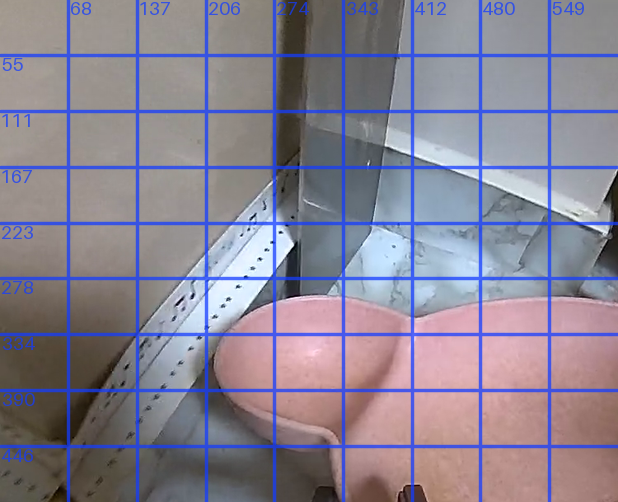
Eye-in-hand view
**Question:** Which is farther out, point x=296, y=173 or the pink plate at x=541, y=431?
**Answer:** point x=296, y=173

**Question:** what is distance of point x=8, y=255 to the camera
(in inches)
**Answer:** 5.1 inches

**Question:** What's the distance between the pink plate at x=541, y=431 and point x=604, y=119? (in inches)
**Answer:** 6.6 inches

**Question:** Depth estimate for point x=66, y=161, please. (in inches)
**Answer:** 5.5 inches

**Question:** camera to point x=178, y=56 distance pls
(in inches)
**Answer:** 6.5 inches

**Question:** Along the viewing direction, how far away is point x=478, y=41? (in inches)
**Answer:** 11.1 inches

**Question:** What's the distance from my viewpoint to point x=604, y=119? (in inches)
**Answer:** 10.8 inches

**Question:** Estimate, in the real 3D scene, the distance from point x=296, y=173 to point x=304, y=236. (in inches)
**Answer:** 1.3 inches

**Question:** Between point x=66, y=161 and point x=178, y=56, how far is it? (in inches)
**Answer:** 1.9 inches

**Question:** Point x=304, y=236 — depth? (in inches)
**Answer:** 10.5 inches

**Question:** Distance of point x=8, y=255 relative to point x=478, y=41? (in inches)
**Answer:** 9.3 inches

